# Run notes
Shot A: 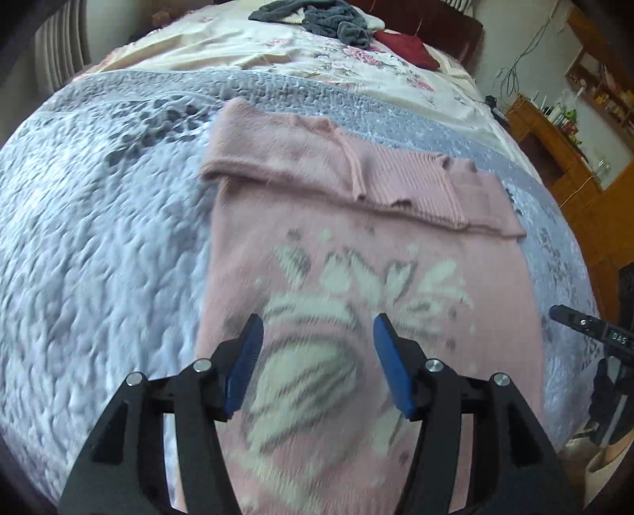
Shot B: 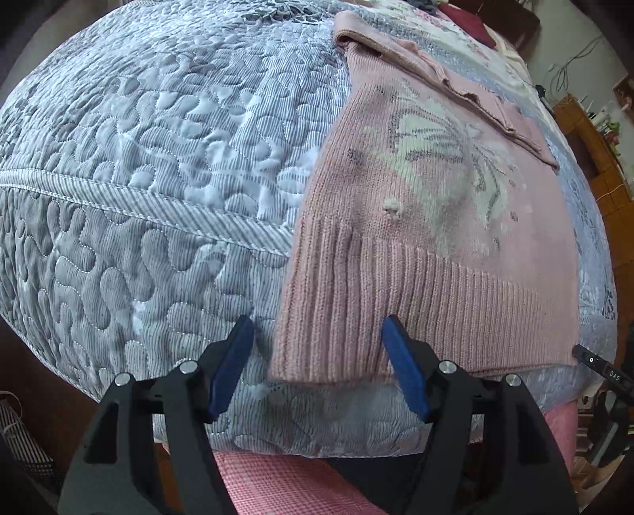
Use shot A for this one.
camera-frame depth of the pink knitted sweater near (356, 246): 23 cm.
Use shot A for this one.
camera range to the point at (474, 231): 30 cm.
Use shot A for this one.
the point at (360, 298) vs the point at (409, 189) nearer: The point at (360, 298).
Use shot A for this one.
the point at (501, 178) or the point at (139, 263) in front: The point at (139, 263).
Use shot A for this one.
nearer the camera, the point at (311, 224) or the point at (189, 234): The point at (189, 234).
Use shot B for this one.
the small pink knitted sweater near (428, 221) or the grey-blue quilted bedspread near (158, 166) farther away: The small pink knitted sweater.
